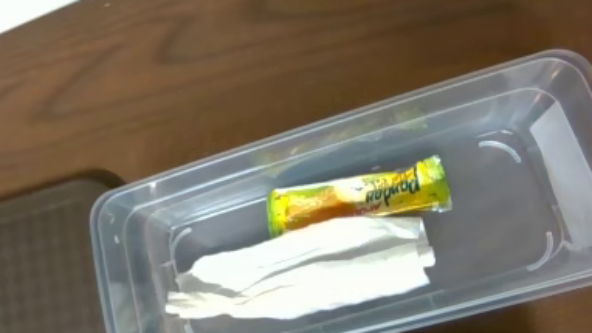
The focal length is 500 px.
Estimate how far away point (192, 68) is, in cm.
45.5
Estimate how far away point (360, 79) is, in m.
0.411
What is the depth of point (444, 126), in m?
0.364
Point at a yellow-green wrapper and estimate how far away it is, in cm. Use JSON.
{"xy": [409, 189], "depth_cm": 36.3}
